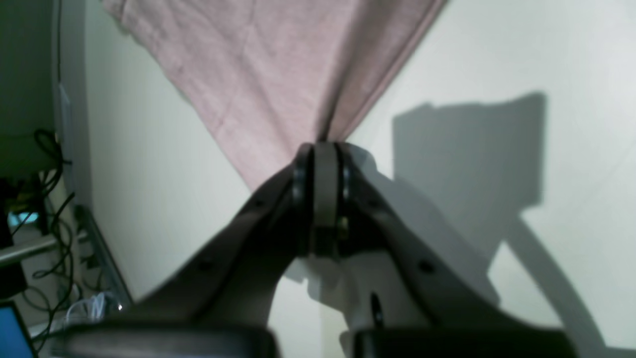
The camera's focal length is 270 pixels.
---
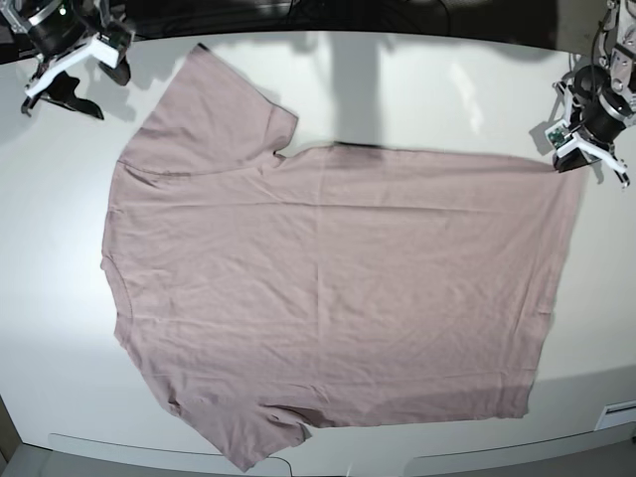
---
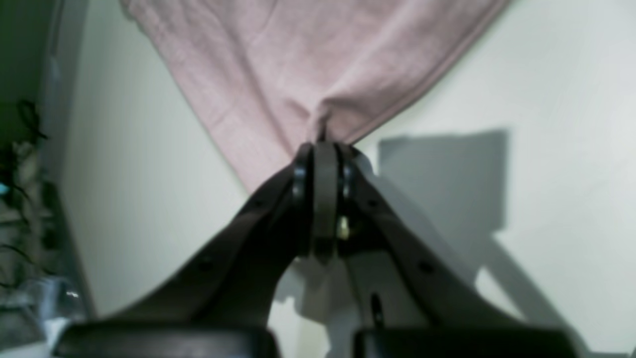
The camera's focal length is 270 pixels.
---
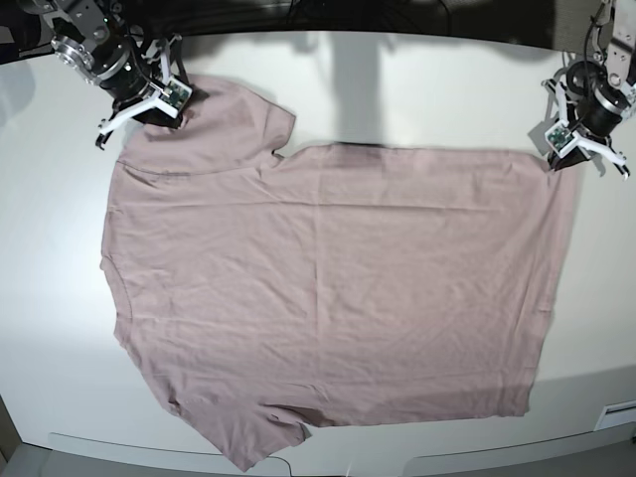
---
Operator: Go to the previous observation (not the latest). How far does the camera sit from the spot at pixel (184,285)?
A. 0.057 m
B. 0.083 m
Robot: A.
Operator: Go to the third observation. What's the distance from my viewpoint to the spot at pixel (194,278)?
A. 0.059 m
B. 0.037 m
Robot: A.
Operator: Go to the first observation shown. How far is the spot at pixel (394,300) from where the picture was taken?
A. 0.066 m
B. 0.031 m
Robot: A.
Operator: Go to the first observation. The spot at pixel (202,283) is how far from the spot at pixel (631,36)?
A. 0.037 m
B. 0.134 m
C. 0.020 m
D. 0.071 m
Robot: B.
